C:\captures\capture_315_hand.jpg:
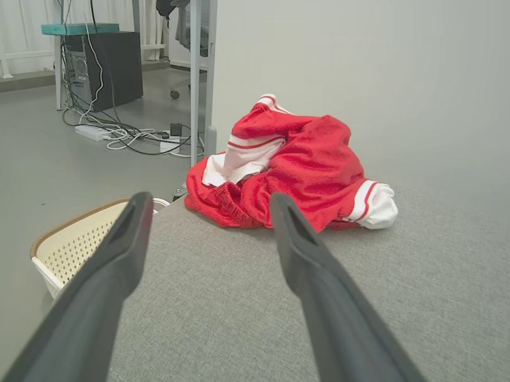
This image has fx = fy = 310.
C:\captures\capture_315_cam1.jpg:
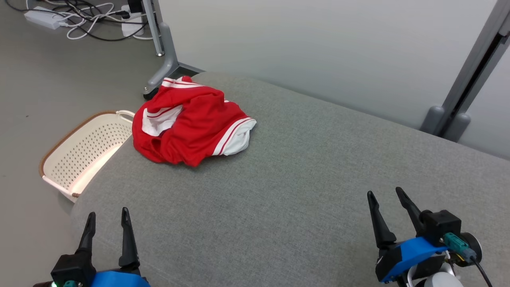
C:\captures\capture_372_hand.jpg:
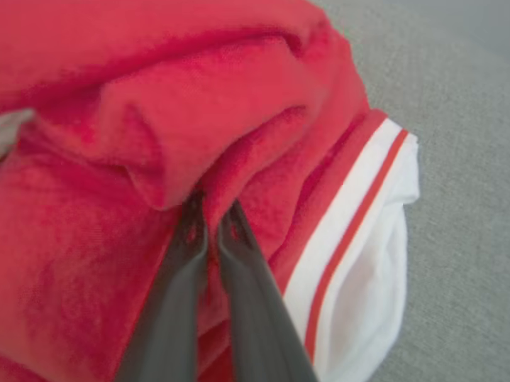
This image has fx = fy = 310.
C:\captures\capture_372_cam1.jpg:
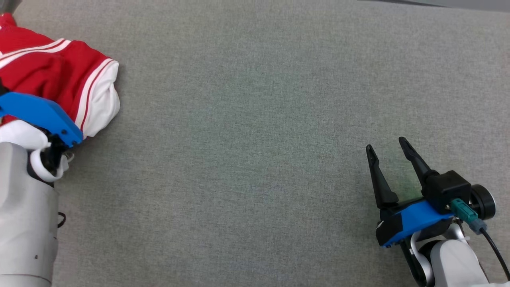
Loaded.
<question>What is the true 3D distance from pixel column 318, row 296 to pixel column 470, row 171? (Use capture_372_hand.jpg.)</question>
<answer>Approximately 5.3 inches.</answer>
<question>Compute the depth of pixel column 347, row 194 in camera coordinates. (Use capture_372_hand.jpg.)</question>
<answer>5.1 inches, roughly.</answer>
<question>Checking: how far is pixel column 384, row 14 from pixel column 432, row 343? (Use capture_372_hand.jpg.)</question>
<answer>Close to 8.8 inches.</answer>
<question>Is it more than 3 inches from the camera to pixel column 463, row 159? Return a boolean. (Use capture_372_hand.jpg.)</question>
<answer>True</answer>
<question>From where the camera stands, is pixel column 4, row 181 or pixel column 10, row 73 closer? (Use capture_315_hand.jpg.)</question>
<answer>Pretty sure it's pixel column 4, row 181.</answer>
